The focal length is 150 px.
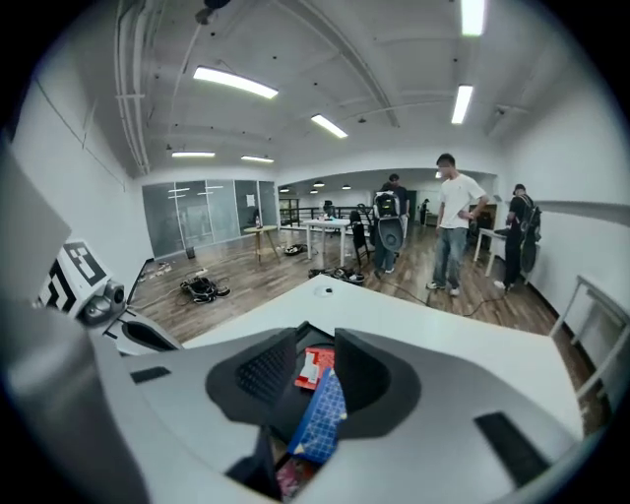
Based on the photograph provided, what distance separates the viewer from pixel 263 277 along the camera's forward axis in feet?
7.283

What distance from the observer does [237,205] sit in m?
4.669

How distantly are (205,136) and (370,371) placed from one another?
213.14 inches

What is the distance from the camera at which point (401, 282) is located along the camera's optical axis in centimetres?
192.8

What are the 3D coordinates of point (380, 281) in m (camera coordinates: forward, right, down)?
(2.010, 0.912, 0.375)

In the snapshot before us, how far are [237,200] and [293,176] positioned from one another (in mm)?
2173

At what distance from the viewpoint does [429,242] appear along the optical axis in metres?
3.676

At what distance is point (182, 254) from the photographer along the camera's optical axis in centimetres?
341.1

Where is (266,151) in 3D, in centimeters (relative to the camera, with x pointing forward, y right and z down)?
(466.5, -185.0, -382.0)

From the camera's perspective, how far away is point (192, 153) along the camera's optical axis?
9.387 feet

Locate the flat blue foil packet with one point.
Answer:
[321,413]

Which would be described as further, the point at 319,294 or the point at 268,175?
the point at 268,175

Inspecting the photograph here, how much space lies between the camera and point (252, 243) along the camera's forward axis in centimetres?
415.1

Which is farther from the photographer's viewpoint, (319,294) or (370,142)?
(370,142)

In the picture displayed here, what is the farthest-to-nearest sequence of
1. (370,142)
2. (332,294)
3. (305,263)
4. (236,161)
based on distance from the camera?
(236,161)
(370,142)
(305,263)
(332,294)

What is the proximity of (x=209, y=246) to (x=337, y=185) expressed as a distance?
4.720m

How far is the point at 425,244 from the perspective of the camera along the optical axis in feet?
11.538

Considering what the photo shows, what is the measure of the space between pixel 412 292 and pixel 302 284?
1763 millimetres
